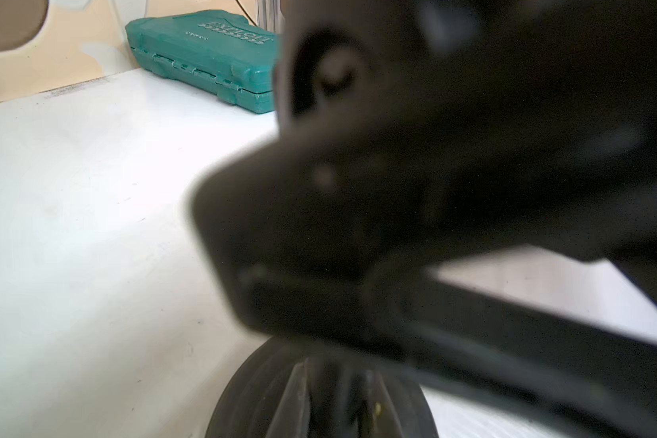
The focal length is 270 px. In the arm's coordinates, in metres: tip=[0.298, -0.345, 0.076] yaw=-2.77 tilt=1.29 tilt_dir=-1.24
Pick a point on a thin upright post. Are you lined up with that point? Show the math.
Thin upright post: at (328, 400)
Spot straight below the gripper: (322, 424)
Offset right in the picture ≈ -0.004 m
Offset up in the picture ≈ -0.012 m, after correcting for the viewing angle (in raw pixels, the point is above the landing spot)
Picture right, in the arm's axes = (cos(yaw), sin(yaw)) = (cos(-2.77), sin(-2.77)) = (-0.932, -0.363)
Picture up, in the arm's axes = (-sin(yaw), cos(yaw)) = (0.363, -0.932)
Move = offset right * picture right + offset up * picture up = -0.004 * (-0.932, -0.363) + (-0.012) * (0.363, -0.932) = (-0.001, 0.013) m
Goal = tip + move = (0.298, -0.345) + (-0.001, 0.013) = (0.297, -0.332) m
Distance to move = sqrt((-0.001)^2 + 0.013^2) = 0.013 m
Lined up (within 0.02 m)? 0.013 < 0.02, so yes
